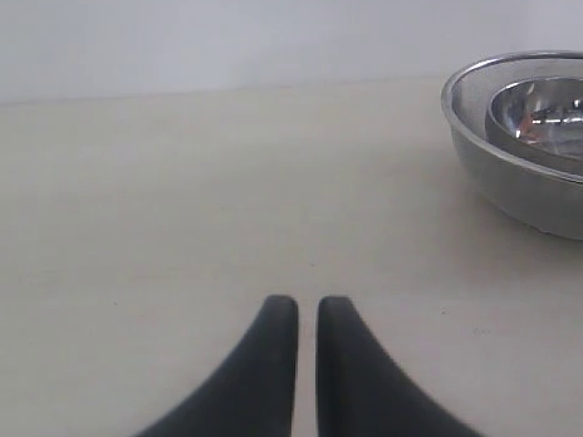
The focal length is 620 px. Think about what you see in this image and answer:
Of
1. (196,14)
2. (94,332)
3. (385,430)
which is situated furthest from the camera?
(196,14)

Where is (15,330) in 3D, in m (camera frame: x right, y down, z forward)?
(-0.167, 0.068, 0.388)

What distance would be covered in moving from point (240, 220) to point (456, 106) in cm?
18.3

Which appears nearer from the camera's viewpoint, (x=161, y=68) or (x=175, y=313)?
(x=175, y=313)

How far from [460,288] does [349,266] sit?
7.4cm

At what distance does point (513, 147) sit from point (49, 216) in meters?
0.352

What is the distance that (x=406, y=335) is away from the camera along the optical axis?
366 millimetres

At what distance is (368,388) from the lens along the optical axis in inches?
3.21

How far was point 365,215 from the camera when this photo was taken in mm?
471

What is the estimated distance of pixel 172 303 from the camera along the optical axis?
0.401m

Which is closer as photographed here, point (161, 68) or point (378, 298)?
point (378, 298)

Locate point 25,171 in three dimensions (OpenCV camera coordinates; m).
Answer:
(-0.232, -0.042, 0.554)

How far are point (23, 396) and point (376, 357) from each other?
308 millimetres

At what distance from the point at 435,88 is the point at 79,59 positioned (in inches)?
14.91

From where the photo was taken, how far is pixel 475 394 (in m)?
0.328

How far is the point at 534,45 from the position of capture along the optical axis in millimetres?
696

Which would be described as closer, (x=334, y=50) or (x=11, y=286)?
(x=11, y=286)

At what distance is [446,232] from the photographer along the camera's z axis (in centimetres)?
44.7

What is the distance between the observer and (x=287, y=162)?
0.547m

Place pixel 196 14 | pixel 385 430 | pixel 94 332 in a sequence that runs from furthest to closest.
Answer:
pixel 196 14 → pixel 94 332 → pixel 385 430

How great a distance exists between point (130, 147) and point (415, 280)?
31.2 cm

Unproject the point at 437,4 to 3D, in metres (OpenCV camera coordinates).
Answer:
(0.158, -0.231, 0.656)

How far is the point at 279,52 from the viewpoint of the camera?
672mm
